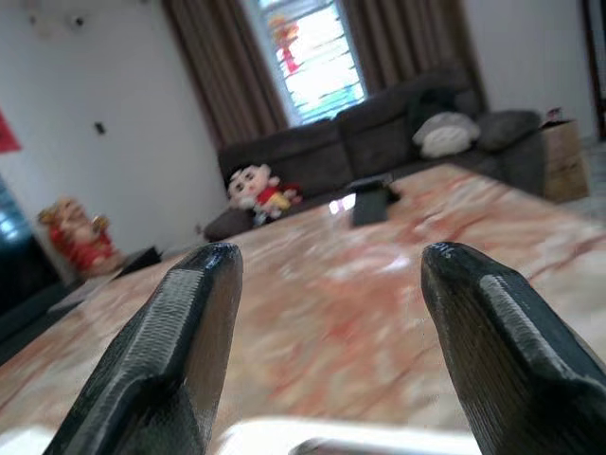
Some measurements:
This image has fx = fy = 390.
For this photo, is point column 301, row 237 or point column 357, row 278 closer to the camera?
Point column 357, row 278 is nearer.
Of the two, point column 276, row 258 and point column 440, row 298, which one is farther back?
point column 276, row 258
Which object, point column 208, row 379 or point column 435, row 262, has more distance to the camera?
Point column 435, row 262 sits farther back.
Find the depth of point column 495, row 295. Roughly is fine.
Roughly 7 centimeters.
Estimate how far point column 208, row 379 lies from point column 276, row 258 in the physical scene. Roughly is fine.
It comes to 59 centimeters.
